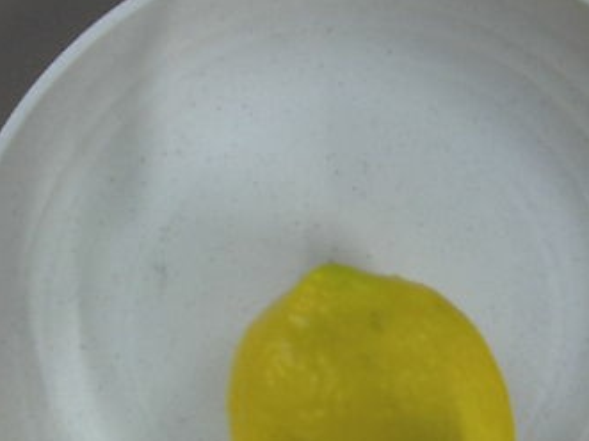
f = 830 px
**Question:** Depth reading at pixel (153,308), in cm?
**Answer:** 21.5cm

**Question:** For this image, determine the depth of pixel (500,317). Use cm.
**Answer:** 22.3cm

**Question:** What depth does the camera see pixel (285,260) at, in cm?
**Answer:** 21.6cm

**Question:** Camera-wise, pixel (493,404) or pixel (573,402), which is closer?
**Answer:** pixel (493,404)

**Question:** Find the distance between pixel (445,164) and the camera. Use cm.
**Answer:** 21.5cm

**Question:** So how far away from us is pixel (63,313) in this picture, in cm?
**Answer:** 21.1cm

